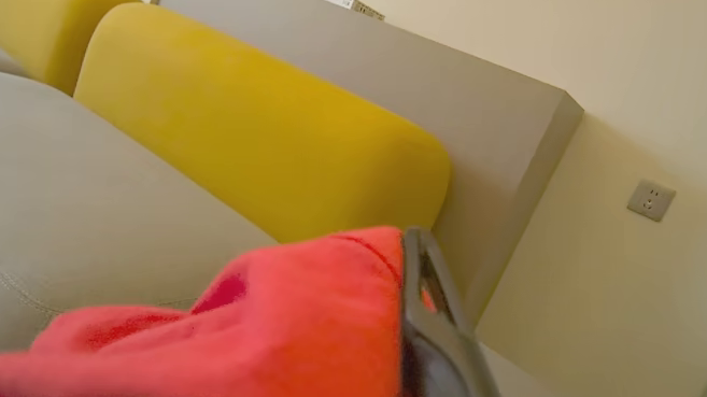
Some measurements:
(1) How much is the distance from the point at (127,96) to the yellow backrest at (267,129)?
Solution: 0.50 meters
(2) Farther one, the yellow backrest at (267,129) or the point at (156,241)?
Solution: The yellow backrest at (267,129)
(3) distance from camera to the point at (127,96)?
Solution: 1.42 meters
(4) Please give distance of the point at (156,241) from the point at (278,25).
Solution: 0.92 meters
